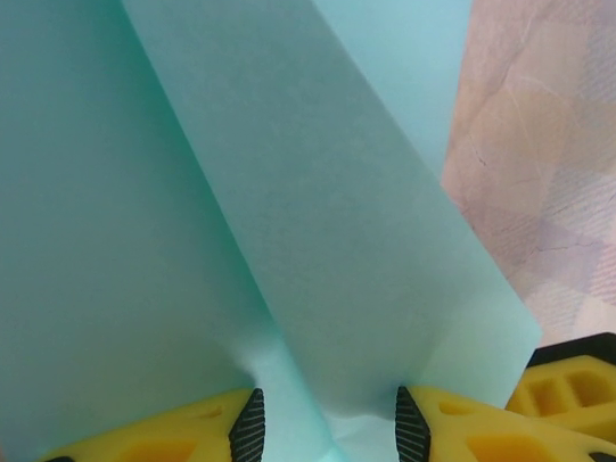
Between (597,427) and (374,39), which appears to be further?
(597,427)

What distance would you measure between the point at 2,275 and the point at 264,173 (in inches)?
1.42

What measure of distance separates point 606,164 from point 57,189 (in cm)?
23.5

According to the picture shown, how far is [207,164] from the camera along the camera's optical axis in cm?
6.7

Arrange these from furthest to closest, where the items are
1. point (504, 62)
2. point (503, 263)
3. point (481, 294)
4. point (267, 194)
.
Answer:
point (503, 263) → point (504, 62) → point (481, 294) → point (267, 194)

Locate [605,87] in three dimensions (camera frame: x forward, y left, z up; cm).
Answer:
(17.1, -11.7, 5.7)

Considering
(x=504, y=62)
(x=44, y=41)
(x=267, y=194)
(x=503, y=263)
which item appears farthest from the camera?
(x=503, y=263)

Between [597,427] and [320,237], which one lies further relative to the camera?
[597,427]

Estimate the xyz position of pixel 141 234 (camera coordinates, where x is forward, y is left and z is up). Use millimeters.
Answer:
(64, 24, -1)

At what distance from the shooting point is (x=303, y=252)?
2.95 inches

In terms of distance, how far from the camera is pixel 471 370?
0.321 ft

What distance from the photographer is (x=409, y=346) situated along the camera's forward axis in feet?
0.29

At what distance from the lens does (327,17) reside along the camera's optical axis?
7.2 cm

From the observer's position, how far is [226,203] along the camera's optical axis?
0.07m

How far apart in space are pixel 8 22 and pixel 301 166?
1.54 inches

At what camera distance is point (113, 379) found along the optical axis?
0.07m

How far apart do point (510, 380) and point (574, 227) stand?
5.29 inches

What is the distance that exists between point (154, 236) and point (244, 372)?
0.121 feet

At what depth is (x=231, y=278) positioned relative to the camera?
0.08m

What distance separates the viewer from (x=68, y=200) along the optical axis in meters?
0.06

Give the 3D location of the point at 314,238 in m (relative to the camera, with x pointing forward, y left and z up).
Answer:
(0.074, -0.001, -0.001)

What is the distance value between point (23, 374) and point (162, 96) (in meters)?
0.04
